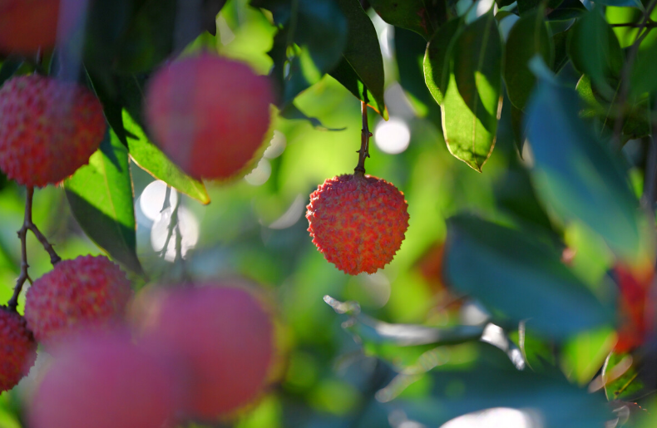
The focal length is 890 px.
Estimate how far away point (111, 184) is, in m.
0.356
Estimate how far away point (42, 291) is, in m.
0.293
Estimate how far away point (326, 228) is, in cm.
33.6
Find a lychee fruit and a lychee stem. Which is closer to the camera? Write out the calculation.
Lychee fruit: pixel (213, 345), depth ~ 21.3 cm
Lychee stem: pixel (23, 248), depth ~ 31.9 cm
Comparison: 21.3 < 31.9
Closer to the camera: lychee fruit
